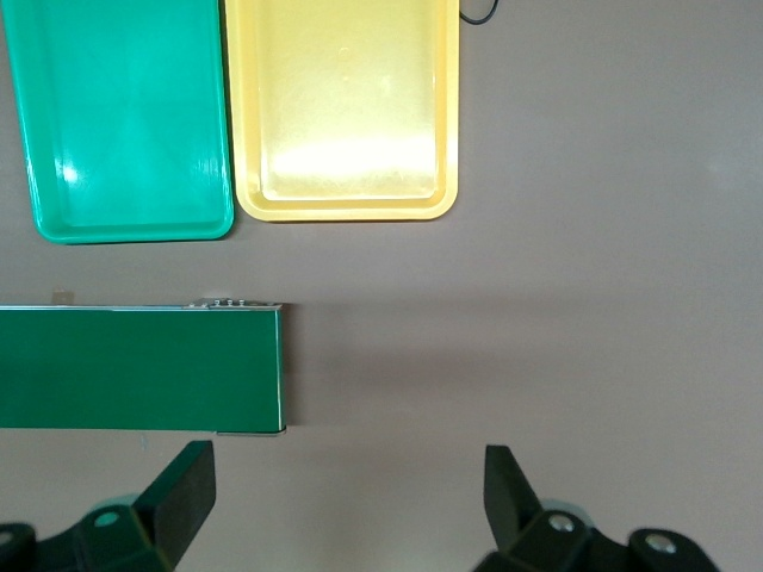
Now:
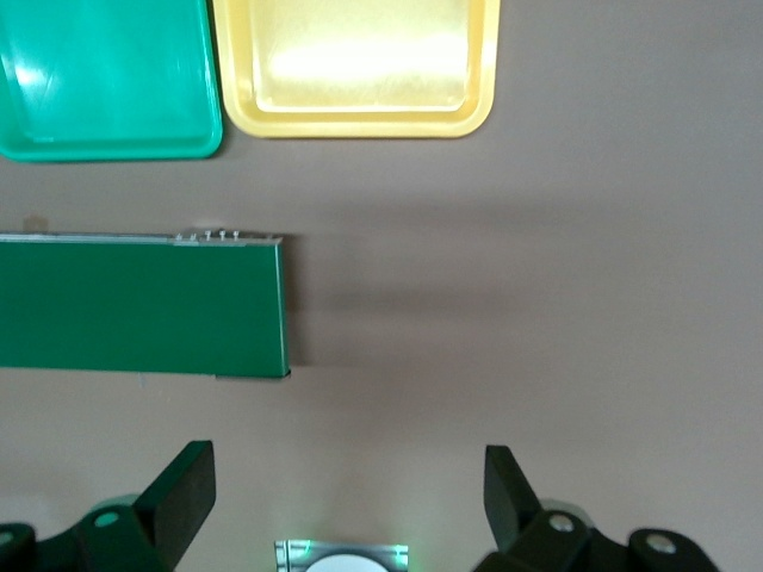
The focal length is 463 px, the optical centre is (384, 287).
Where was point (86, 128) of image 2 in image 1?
[117, 215]
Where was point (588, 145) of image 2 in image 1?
[540, 224]
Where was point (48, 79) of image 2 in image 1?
[91, 177]
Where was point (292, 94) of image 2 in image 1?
[293, 187]
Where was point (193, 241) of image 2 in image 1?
[204, 307]
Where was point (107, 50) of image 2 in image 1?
[142, 154]
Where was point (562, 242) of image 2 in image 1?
[525, 306]
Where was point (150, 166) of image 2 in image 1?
[169, 246]
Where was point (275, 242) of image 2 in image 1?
[276, 308]
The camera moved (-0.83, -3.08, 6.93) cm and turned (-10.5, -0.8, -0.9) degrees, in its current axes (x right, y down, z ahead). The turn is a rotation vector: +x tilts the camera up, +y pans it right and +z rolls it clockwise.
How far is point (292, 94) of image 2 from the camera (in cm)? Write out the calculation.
In image 1: (293, 187)
Lens distortion: small
Corrected for the turn = (293, 187) rotated by (10.5, 0.8, 0.9) degrees = (297, 92)
Parallax in x = 297 − 292 = 5 px, too small to triangulate
Depth by eye ≈ 47.5 cm
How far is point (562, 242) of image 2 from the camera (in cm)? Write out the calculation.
In image 1: (525, 306)
Lens distortion: small
Corrected for the turn = (525, 306) rotated by (10.5, 0.8, 0.9) degrees = (534, 223)
Parallax in x = 534 − 562 = -28 px
Pixels from centre = 534 − 384 = 150 px
Depth = (focal length × move right − pixels from centre × move ahead) / parallax = (463 × (-0.83) − 150 × 6.93) / (-28) = (-384.29 − 1039.5) / (-28) = -1423.79 / (-28) = 50.8 cm
